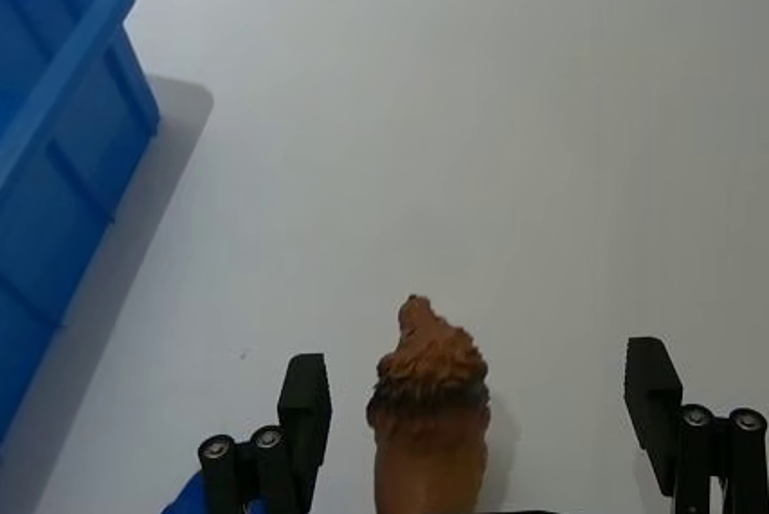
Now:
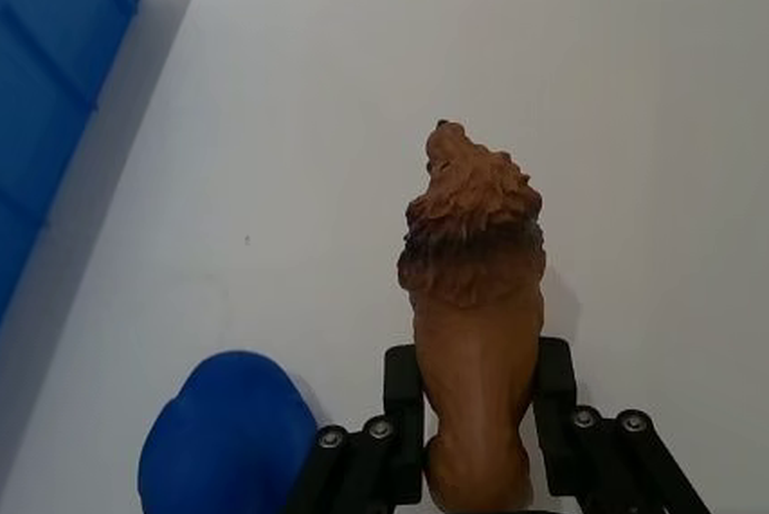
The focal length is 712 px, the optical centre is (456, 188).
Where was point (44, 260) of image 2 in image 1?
[56, 362]
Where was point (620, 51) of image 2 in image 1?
[584, 195]
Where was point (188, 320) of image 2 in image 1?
[185, 425]
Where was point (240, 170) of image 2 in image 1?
[240, 286]
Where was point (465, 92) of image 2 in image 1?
[446, 226]
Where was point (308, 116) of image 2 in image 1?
[305, 239]
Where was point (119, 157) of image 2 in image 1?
[132, 268]
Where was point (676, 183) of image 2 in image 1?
[627, 319]
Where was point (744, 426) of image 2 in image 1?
out of view
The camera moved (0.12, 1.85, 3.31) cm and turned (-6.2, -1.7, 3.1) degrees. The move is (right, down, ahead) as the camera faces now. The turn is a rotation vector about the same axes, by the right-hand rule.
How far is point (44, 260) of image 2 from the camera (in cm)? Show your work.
Same point in image 1: (56, 362)
Lens distortion: small
Corrected for the turn = (56, 362) rotated by (6.2, 1.7, -3.1) degrees = (99, 300)
Shift in x = 99 - 44 = 55 px
Pixels from centre = 99 - 456 = -357 px
Depth = (focal length · move right - pixels from centre · move ahead) / shift = (712 · 0.12 - (-357) · 3.31) / 55 = (85.44 - (-1181.67)) / 55 = 1267.11 / 55 = 23.0 cm
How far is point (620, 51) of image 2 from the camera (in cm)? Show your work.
Same point in image 1: (584, 195)
Lens distortion: small
Corrected for the turn = (584, 195) rotated by (6.2, 1.7, -3.1) degrees = (605, 110)
Shift in y = 110 - 51 = 59 px
Pixels from centre = 110 - 188 = -78 px
Depth = (focal length · move down - pixels from centre · move ahead) / shift = (712 · 1.85 - (-78) · 3.31) / 59 = (1317.2 - (-258.18)) / 59 = 1575.38 / 59 = 26.7 cm
